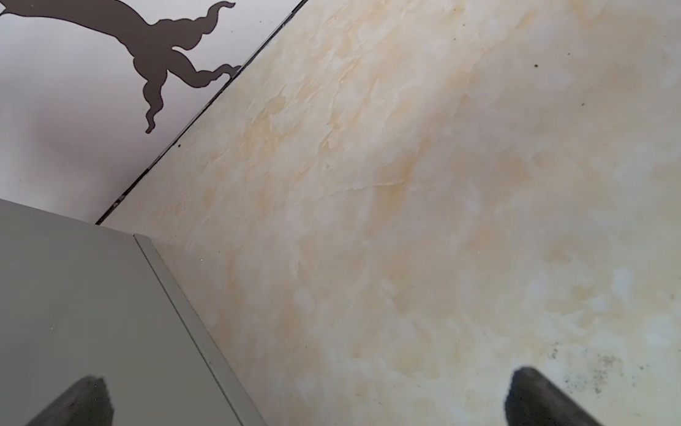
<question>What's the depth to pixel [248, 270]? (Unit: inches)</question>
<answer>Its depth is about 15.8in.</answer>
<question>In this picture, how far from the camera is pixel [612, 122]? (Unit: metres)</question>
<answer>I'd say 0.226m.</answer>
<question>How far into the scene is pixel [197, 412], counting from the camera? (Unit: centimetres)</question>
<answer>The camera is 30.9cm from pixel [197, 412].</answer>
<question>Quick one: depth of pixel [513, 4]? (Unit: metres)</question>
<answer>Its depth is about 0.279m.</answer>
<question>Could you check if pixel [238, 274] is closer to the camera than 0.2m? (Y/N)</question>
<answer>N</answer>
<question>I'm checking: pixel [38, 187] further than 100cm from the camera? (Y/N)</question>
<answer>N</answer>
